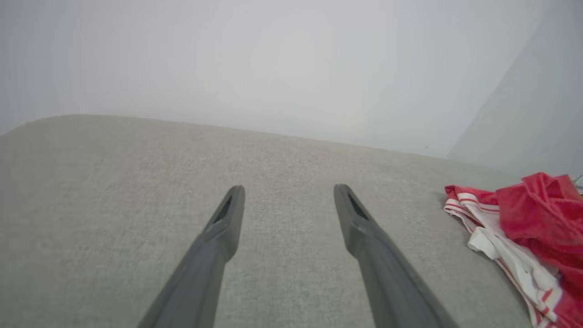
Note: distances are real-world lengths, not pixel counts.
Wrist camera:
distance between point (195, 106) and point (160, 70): 10.1 centimeters
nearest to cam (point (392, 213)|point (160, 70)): Point (392, 213)
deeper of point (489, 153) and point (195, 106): Point (489, 153)
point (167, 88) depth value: 49.9 centimeters
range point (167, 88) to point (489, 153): 103.4 centimeters
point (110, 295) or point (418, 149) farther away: Point (418, 149)
